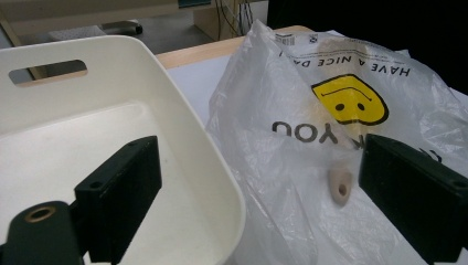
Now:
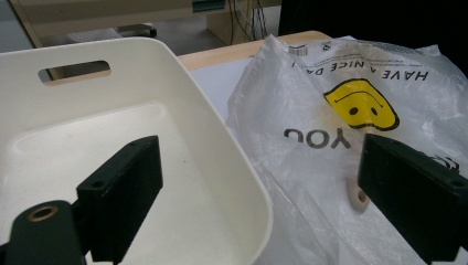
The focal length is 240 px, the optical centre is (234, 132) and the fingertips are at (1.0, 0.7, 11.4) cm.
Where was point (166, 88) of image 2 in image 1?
[146, 88]
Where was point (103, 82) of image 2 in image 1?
[80, 82]
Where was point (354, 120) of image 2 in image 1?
[341, 116]
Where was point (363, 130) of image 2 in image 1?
[350, 127]
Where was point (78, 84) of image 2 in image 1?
[54, 85]
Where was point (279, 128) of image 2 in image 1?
[267, 121]
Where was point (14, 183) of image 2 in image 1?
out of view
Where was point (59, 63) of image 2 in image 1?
[30, 63]
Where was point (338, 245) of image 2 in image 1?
[320, 239]
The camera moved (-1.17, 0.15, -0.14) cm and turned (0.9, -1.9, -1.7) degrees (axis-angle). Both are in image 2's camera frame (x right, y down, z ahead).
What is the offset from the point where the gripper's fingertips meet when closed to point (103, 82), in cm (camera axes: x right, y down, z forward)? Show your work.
Match in image 1: (80, 82)
Lens distortion: small
Corrected for the turn = (80, 82) rotated by (-0.9, 1.9, 1.7) degrees = (93, 83)
Parallax in x = 93 - 103 = -10 px
Pixels from centre = 93 - 234 = -141 px
Depth = (focal length × move right - pixels from centre × move ahead) / parallax = (240 × (-1.17) - (-141) × (-0.14)) / (-10) = (-280.8 - 19.74) / (-10) = -300.54 / (-10) = 30.1 cm
Right of the camera ≈ -16.6 cm
Down from the camera ≈ -6.4 cm
Offset = (right, down, depth) - fingertips = (-16.6, -6.4, 30.1) - (1.0, 0.7, 11.4) = (-17.6, -7.1, 18.7) cm
Between the fingers? no
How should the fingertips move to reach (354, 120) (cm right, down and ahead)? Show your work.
Match in image 1: (341, 116)
Lens distortion: small
Corrected for the turn = (341, 116) rotated by (-0.9, 1.9, 1.7) degrees = (351, 123)
Parallax in x = 351 - 354 = -3 px, too small to triangulate
Depth by eye ≈ 32.1 cm
Right of the camera ≈ 16.2 cm
Down from the camera ≈ -1.6 cm
Offset = (right, down, depth) - fingertips = (16.2, -1.6, 32.1) - (1.0, 0.7, 11.4) = (15.2, -2.3, 20.7) cm
Between the fingers? no
